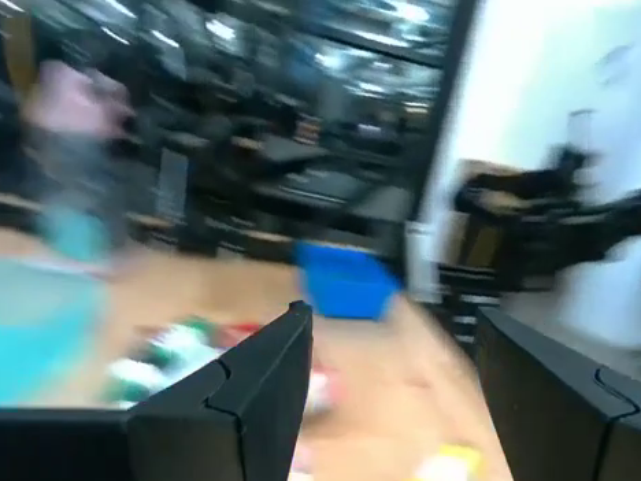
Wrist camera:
Determine the distance from the point at (x=362, y=232) to the point at (x=432, y=144). (in cm) Digits only. 34.2
how far away is the point at (x=508, y=255) from the camera in this shot
(in cm) Digits only. 87.6
Is the point at (x=2, y=469) farther from the camera than the point at (x=432, y=144), or is it the other way around? point at (x=432, y=144)
depth from camera for the point at (x=358, y=467)
(in cm) Digits only. 34.6
farther from camera: the point at (x=48, y=140) or the point at (x=459, y=439)? point at (x=48, y=140)
I need the actual distance from the point at (x=2, y=469) to the point at (x=508, y=255), not the on-screen one. (in cm) Digits only. 93.3
I'd like the distance from the camera to the point at (x=362, y=232). (in cm) Digits only. 106.5
Can you measure the point at (x=48, y=140) to the point at (x=358, y=467) (cm)? Digits only. 51.0
